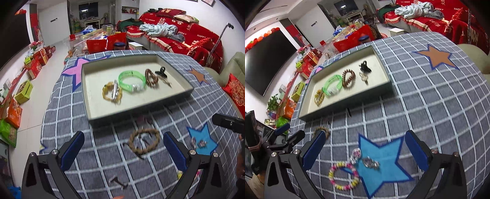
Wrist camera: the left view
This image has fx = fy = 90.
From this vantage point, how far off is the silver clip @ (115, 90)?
8.9 in

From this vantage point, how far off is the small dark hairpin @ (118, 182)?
4.6 in

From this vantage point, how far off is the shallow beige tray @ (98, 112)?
7.8 in

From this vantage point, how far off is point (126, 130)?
7.0 in

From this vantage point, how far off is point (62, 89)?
9.5 in

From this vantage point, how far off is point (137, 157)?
5.8 in

